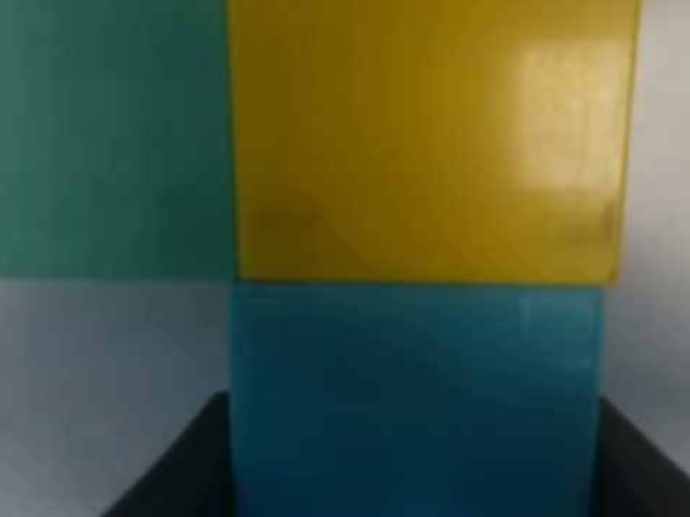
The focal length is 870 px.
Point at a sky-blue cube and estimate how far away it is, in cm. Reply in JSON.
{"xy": [417, 422], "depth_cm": 9.3}
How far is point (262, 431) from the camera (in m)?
0.094
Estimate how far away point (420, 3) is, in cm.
8.3
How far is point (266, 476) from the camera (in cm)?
9.5
